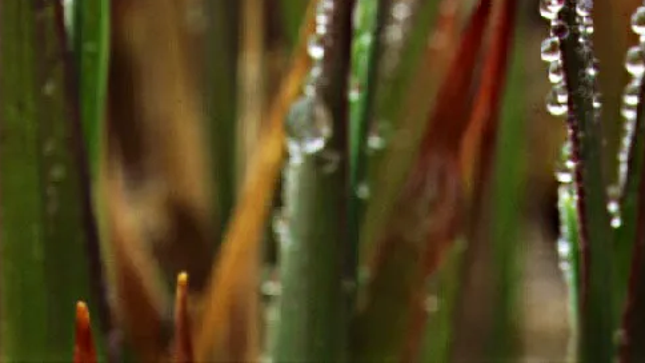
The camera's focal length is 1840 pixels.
Q1. How far back from the lens is the brown grass blade seen at (252, 206) in centimetres? Answer in JSON.
A1. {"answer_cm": 6.8}

Q2. How far back from the lens is the grass blade seen at (323, 178) in centimetres? Answer in JSON.
A2. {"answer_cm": 5.9}

Q3. How far back from the lens is pixel (339, 243) in centimetres? Answer in JSON.
A3. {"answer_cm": 5.9}

Q4. How far back from the lens is pixel (264, 23) in centimetres? Answer in JSON.
A4. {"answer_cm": 8.0}

Q5. How far back from the lens is pixel (337, 227) in centimetres? Answer in JSON.
A5. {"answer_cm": 5.9}

Q6. How far back from the lens is pixel (325, 154) in centimetres? Answer in JSON.
A6. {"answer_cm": 5.9}

